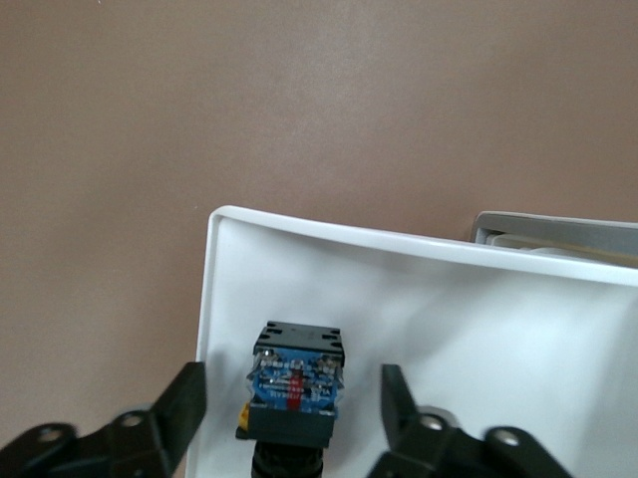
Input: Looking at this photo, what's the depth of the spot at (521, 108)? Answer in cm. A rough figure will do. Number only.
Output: 30
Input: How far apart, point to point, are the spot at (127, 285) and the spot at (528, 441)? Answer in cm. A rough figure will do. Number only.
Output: 31
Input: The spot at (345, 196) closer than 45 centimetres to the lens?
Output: yes
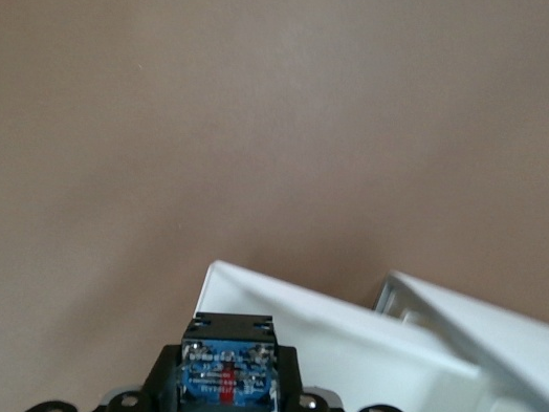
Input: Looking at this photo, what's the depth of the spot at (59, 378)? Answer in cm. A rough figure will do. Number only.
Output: 44
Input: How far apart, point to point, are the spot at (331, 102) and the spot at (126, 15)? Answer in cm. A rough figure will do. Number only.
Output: 22
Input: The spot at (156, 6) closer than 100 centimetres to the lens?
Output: yes
